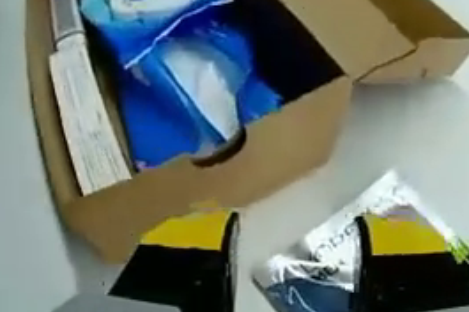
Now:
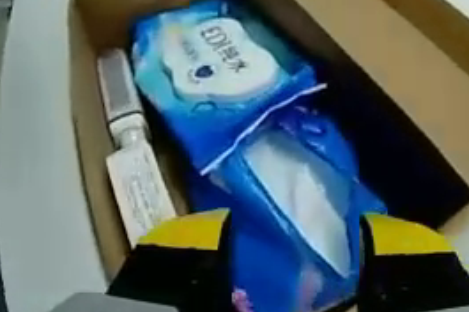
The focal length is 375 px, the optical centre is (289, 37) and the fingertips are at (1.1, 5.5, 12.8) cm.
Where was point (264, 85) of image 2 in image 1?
[183, 2]
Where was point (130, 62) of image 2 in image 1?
out of view
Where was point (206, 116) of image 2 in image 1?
[133, 27]
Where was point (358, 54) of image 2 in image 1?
out of view
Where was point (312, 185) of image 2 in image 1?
[215, 78]
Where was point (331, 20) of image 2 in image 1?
out of view
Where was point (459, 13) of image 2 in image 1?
out of view
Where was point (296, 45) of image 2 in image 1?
out of view
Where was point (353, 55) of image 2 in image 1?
out of view
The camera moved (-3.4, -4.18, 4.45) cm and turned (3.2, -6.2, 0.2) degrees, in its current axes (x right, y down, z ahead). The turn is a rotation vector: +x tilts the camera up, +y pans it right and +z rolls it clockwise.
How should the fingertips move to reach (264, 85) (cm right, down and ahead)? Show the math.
In image 1: (183, 2)
Lens distortion: small
With the camera's turn undone = (183, 2) rotated by (-3.2, 6.2, -0.2) degrees = (226, 24)
Shift in y = 24 - 85 = -61 px
Pixels from centre = 24 - 37 = -13 px
Depth = (focal length × move down - pixels from centre × move ahead) / shift = (375 × (-4.18) - (-13) × 4.45) / (-61) = (-1567.5 - (-57.85)) / (-61) = -1509.65 / (-61) = 24.7 cm
Right of the camera = (x - centre x) × depth / focal length = (264 - 289) × 24.7 / 375 = -1.6 cm
Down from the camera = (y - centre y) × depth / focal length = (85 - 37) × 24.7 / 375 = 3.2 cm
Offset = (right, down, depth) - fingertips = (-1.6, 3.2, 24.7) - (1.1, 5.5, 12.8) = (-2.7, -2.3, 11.9) cm
Between the fingers? no
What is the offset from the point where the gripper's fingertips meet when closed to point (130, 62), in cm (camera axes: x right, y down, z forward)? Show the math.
In image 1: out of view, so can't triangulate
Depth by eye ≈ 30.5 cm
Right of the camera ≈ -13.9 cm
Down from the camera ≈ 2.2 cm
Offset = (right, down, depth) - fingertips = (-13.9, 2.2, 30.5) - (1.1, 5.5, 12.8) = (-15.0, -3.3, 17.7) cm
Between the fingers? no
